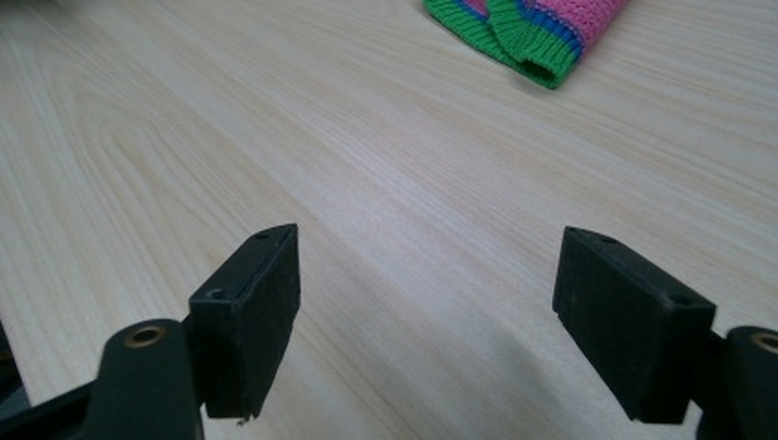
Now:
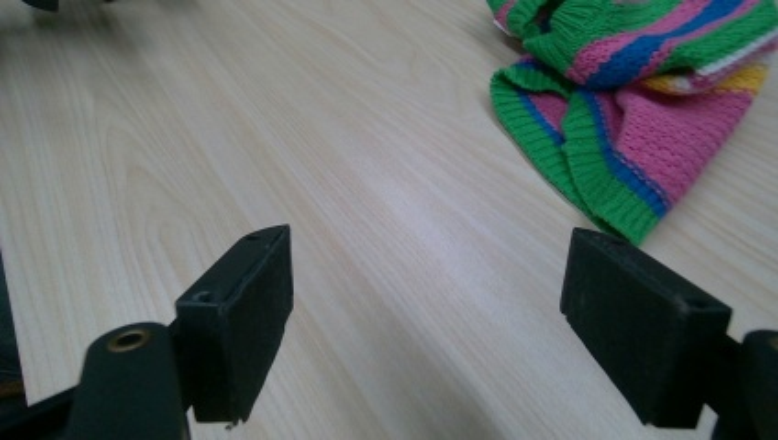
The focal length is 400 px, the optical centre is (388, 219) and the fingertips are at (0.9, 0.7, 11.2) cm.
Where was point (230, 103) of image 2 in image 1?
[175, 35]
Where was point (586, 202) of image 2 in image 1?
[512, 56]
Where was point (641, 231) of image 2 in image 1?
[561, 63]
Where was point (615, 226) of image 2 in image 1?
[536, 61]
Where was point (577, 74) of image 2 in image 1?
out of view
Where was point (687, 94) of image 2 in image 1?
out of view
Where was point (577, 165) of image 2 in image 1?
[502, 31]
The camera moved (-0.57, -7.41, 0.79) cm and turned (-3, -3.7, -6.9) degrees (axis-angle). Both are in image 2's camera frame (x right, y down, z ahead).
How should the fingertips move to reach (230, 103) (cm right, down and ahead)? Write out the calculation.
In image 1: (175, 35)
Lens distortion: small
Corrected for the turn = (175, 35) rotated by (3, 3.7, 6.9) degrees = (226, -8)
Shift in y = -8 - 103 = -111 px
Pixels from centre = -8 - 219 = -227 px
Depth = (focal length * move down - pixels from centre * move ahead) / shift = (400 * (-7.41) - (-227) * 0.79) / (-111) = (-2964 - (-179.33)) / (-111) = -2784.67 / (-111) = 25.1 cm
Right of the camera = (x - centre x) * depth / focal length = (230 - 388) * 25.1 / 400 = -9.9 cm
Down from the camera = (y - centre y) * depth / focal length = (103 - 219) * 25.1 / 400 = -7.3 cm
From the fingertips = (right, down, depth) - fingertips = (-9.9, -7.3, 25.1) - (0.9, 0.7, 11.2) = (-10.8, -8.0, 13.9) cm
Between the fingers? no
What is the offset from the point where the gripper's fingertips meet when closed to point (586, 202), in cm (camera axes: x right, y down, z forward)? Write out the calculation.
In image 1: (512, 56)
Lens distortion: small
Corrected for the turn = (512, 56) rotated by (3, 3.7, 6.9) degrees = (565, 45)
Shift in y = 45 - 202 = -157 px
Pixels from centre = 45 - 219 = -174 px
Depth = (focal length * move down - pixels from centre * move ahead) / shift = (400 * (-7.41) - (-174) * 0.79) / (-157) = (-2964 - (-137.46)) / (-157) = -2826.54 / (-157) = 18.0 cm
Right of the camera = (x - centre x) * depth / focal length = (586 - 388) * 18.0 / 400 = 8.9 cm
Down from the camera = (y - centre y) * depth / focal length = (202 - 219) * 18.0 / 400 = -0.8 cm
From the fingertips = (right, down, depth) - fingertips = (8.9, -0.8, 18.0) - (0.9, 0.7, 11.2) = (8.0, -1.5, 6.8) cm
Between the fingers? no
